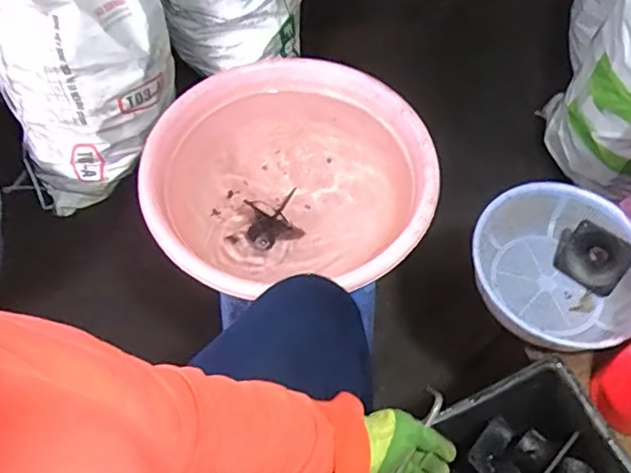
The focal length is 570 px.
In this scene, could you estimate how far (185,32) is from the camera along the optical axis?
1.530 m

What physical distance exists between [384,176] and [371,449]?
0.493 m

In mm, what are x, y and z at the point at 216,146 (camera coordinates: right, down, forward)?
(-163, -149, 944)

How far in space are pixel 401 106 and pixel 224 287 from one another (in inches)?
15.97

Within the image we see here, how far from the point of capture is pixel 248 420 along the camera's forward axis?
0.434 metres

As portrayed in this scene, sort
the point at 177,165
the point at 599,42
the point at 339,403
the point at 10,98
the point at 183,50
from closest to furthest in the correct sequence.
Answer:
the point at 339,403 → the point at 177,165 → the point at 599,42 → the point at 10,98 → the point at 183,50

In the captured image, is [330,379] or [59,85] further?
[59,85]

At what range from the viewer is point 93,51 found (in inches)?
47.37

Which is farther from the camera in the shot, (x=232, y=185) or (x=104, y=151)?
(x=104, y=151)

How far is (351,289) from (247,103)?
38.7 cm

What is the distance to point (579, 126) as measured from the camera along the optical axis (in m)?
1.350

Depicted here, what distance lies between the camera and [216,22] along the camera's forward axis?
4.948 ft

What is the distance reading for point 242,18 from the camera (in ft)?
4.909

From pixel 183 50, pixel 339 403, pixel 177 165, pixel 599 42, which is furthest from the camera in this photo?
pixel 183 50

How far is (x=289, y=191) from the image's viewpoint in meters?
0.923

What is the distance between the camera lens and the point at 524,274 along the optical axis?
0.879 meters

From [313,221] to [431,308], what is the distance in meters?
0.510

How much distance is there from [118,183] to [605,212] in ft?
3.813

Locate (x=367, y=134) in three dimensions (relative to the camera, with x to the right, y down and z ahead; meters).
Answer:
(0.088, -0.172, 0.947)

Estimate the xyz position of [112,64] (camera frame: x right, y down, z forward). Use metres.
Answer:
(-0.443, -0.376, 1.247)

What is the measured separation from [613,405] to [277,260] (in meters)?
0.512

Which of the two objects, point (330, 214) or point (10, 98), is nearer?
point (330, 214)

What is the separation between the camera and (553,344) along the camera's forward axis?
29.47 inches
